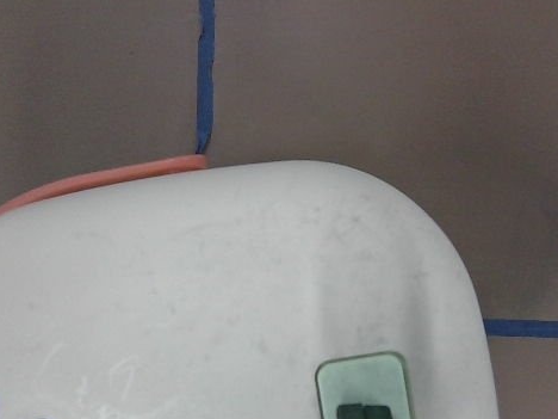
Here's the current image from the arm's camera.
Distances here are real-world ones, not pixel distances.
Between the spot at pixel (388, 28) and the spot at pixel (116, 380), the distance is 26 centimeters.
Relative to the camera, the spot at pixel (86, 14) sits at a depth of 36 centimeters.
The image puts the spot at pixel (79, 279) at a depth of 16 centimeters.
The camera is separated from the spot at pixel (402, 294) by 15 centimeters.
